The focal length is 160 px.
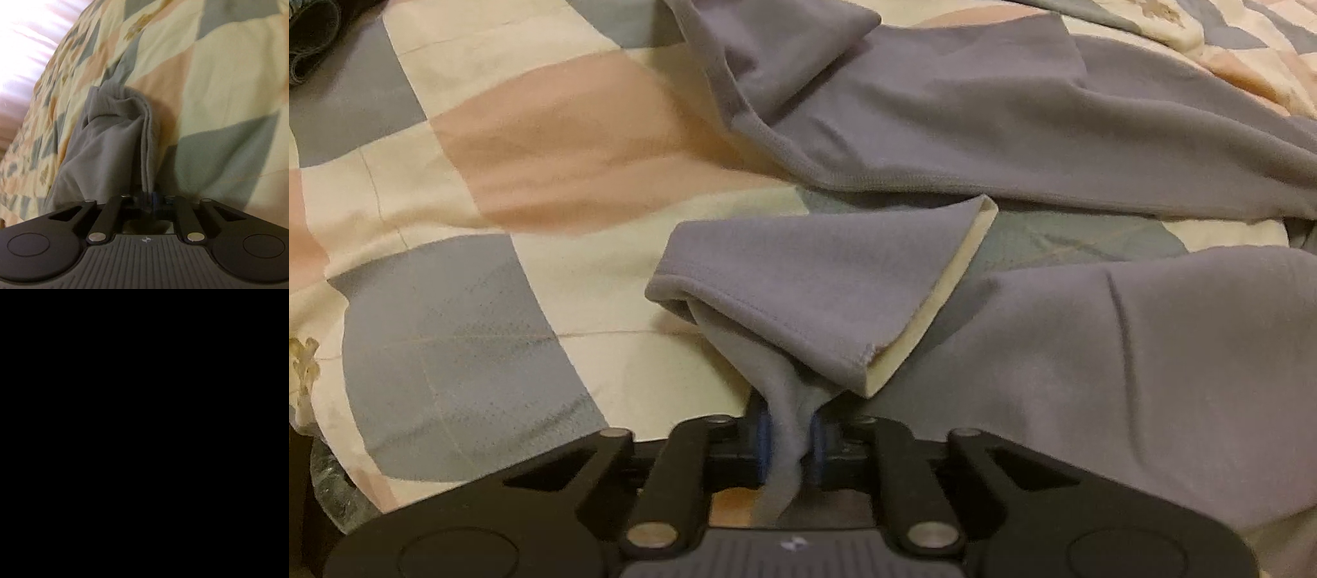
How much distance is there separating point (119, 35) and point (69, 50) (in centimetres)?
45.2

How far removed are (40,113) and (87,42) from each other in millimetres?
363

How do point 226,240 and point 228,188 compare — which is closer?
point 226,240

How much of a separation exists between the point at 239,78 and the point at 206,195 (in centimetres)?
12.0

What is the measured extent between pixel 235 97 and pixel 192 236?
139 mm

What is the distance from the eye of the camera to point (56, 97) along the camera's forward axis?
54.7cm

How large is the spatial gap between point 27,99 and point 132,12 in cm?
177.3

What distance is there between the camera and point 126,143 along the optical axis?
0.150 metres

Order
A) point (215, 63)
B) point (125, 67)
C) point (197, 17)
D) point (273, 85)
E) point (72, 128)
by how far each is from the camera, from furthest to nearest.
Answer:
point (72, 128), point (125, 67), point (197, 17), point (215, 63), point (273, 85)

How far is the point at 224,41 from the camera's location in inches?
6.10

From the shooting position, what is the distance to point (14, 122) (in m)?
1.565

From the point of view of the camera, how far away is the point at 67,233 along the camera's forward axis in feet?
0.180

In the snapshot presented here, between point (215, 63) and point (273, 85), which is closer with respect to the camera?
point (273, 85)

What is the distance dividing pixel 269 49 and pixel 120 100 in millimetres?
182

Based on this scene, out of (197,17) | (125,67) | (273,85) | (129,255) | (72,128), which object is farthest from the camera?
(72,128)

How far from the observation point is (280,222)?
0.286 feet

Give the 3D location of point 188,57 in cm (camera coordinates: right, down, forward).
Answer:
(5.7, -11.4, 19.0)

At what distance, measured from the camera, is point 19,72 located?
49.25 inches

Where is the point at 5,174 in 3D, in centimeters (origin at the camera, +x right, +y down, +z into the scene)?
(-108.5, 21.9, 94.1)

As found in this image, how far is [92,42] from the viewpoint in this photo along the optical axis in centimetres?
43.2

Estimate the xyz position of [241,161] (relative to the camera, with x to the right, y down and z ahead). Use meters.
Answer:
(0.085, 0.015, 0.128)

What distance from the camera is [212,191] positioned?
0.134 metres

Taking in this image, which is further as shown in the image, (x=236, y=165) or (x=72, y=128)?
(x=72, y=128)
